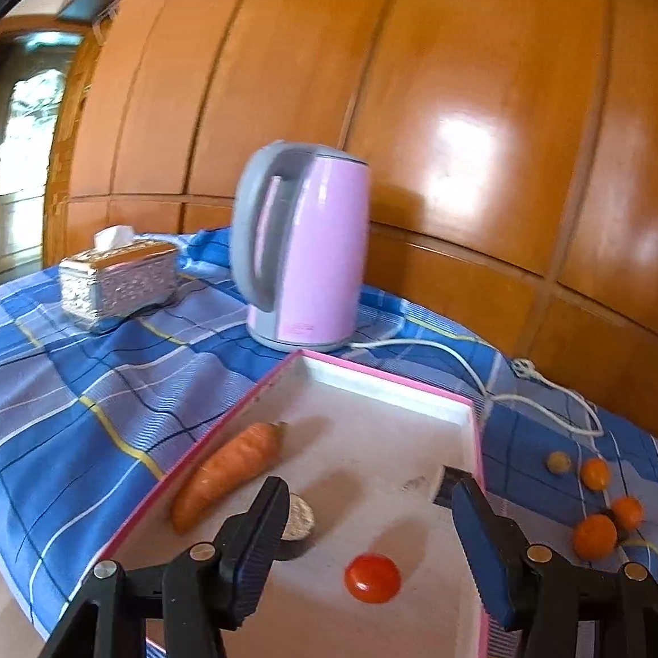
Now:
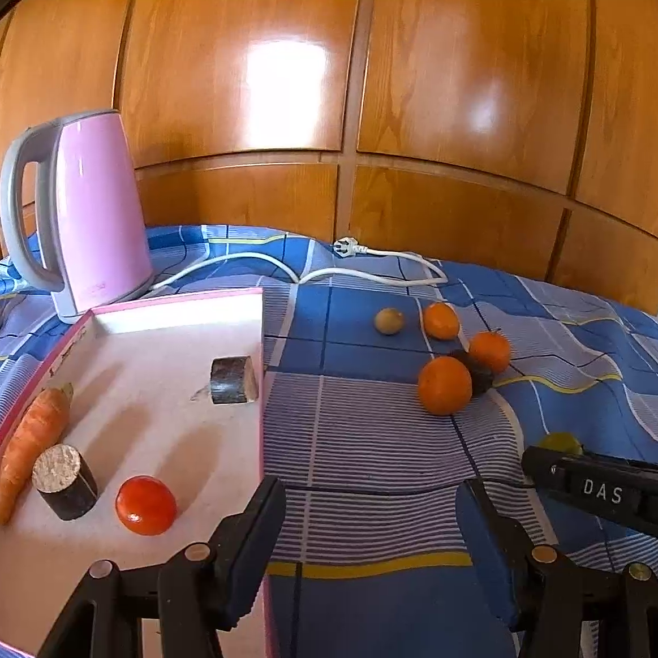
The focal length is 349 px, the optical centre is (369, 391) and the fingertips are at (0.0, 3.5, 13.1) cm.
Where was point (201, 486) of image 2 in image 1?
[410, 573]
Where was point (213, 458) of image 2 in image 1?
[422, 551]
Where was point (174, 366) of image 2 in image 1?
[384, 445]
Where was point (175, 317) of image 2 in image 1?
[385, 393]
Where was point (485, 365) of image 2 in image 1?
[623, 527]
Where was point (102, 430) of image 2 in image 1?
[312, 484]
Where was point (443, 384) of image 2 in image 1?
[598, 538]
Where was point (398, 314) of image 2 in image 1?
[567, 459]
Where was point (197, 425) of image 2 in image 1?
[410, 515]
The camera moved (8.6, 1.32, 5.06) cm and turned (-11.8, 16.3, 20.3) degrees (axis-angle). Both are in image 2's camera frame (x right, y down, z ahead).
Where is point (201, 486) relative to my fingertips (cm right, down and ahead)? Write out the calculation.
Same point in image 1: (410, 573)
Lens distortion: too large to triangulate
Estimated depth ≈ 16.1 cm
Right of the camera ≈ -8.7 cm
Down from the camera ≈ 4.9 cm
Offset = (right, down, depth) - fingertips = (-8.7, 4.9, 16.1) - (0.0, 3.5, 13.1) = (-8.7, 1.4, 3.0) cm
Between the fingers? no
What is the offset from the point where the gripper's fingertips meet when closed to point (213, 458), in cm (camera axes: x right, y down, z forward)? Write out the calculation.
Same point in image 1: (422, 551)
Lens distortion: too large to triangulate
Estimated depth ≈ 17.7 cm
Right of the camera ≈ -8.7 cm
Down from the camera ≈ 3.7 cm
Offset = (right, down, depth) - fingertips = (-8.7, 3.7, 17.7) - (0.0, 3.5, 13.1) = (-8.7, 0.2, 4.6) cm
Between the fingers? no
